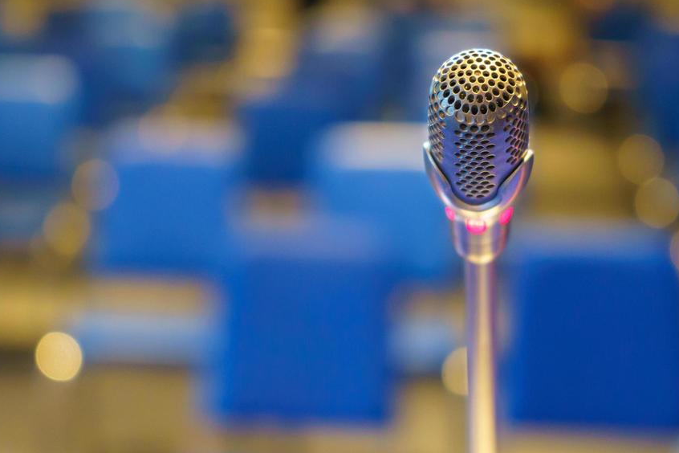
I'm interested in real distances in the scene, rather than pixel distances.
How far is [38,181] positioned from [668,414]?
10.7ft

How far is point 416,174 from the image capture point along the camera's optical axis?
490 centimetres

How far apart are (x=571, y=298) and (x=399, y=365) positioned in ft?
2.68

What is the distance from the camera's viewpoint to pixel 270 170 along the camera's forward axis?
618cm

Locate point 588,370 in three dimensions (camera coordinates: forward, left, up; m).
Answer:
(3.58, -0.58, -0.34)

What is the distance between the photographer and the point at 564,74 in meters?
13.4

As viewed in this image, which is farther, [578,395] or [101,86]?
[101,86]

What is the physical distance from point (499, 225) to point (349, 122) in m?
5.59

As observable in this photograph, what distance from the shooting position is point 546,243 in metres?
3.66

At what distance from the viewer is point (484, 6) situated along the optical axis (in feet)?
42.6

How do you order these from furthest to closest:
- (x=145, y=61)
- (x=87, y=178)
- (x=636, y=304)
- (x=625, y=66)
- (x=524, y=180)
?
(x=625, y=66), (x=145, y=61), (x=87, y=178), (x=636, y=304), (x=524, y=180)

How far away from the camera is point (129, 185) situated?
4859mm

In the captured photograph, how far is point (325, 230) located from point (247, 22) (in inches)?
495

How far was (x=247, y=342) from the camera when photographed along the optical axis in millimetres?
3617

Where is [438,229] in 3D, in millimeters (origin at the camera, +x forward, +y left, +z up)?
(4862, -314, -9)

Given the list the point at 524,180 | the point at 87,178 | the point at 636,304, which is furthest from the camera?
the point at 87,178

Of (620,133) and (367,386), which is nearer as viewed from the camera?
(367,386)

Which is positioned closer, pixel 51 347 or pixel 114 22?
pixel 51 347

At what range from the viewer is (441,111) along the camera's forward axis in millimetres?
1028

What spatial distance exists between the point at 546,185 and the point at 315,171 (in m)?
5.09

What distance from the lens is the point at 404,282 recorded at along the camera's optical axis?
192 inches

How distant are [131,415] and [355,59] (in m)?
3.07

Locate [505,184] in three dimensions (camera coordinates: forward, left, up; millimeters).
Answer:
(1033, -112, 28)
